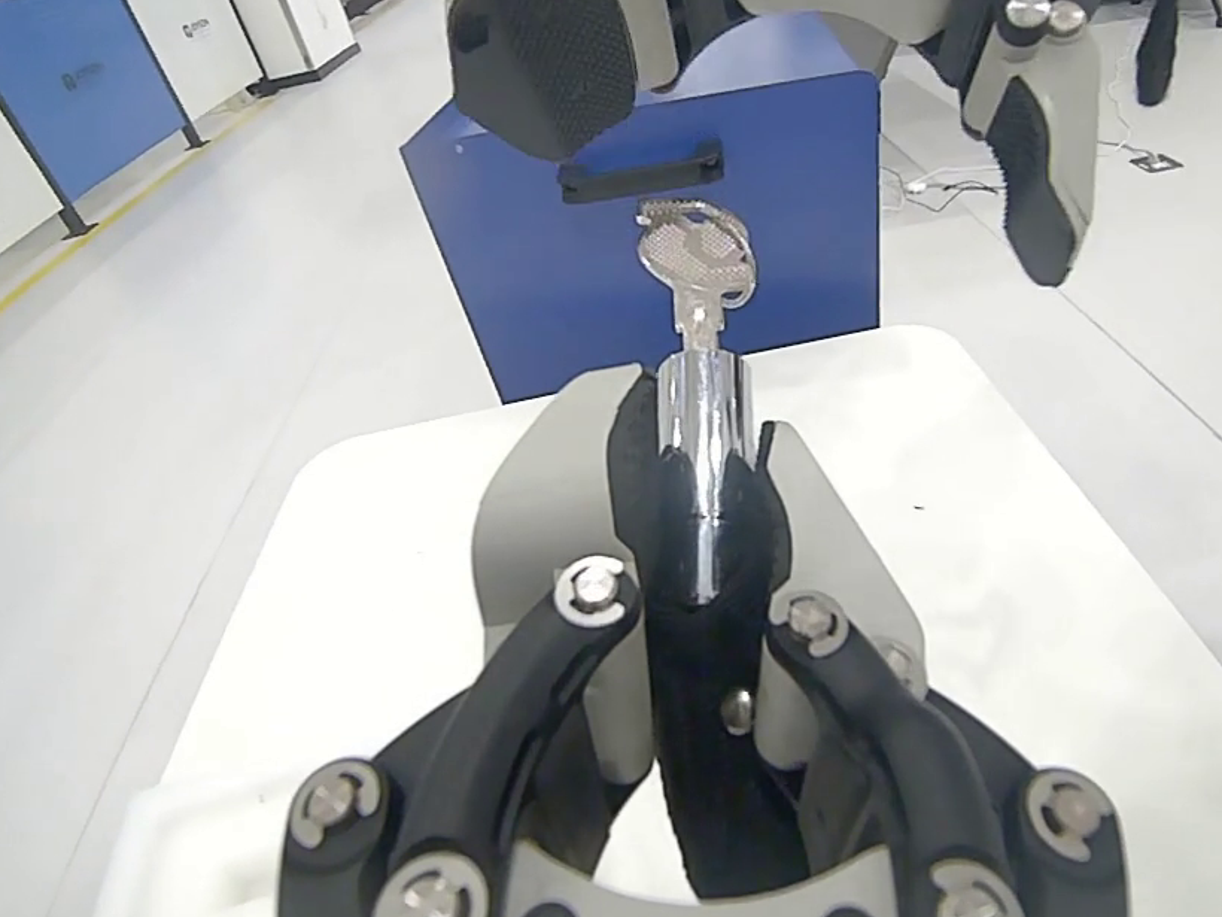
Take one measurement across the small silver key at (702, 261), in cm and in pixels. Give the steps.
Physical size ≈ 2.1 cm
Endpoints: (663, 282), (748, 239)
Apparent size = √((748 - 663)² + (282 - 239)²) = 95 px
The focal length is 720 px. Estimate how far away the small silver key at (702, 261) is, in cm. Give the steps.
Distance = focal length · physical size / apparent size = 720 · 2.1 / 95 = 15.9 cm
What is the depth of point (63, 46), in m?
3.413
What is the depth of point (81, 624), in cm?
136.6
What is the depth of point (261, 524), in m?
1.527
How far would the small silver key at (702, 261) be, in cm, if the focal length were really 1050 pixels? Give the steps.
Distance = focal length · physical size / apparent size = 1050 · 2.1 / 95 = 23.2 cm
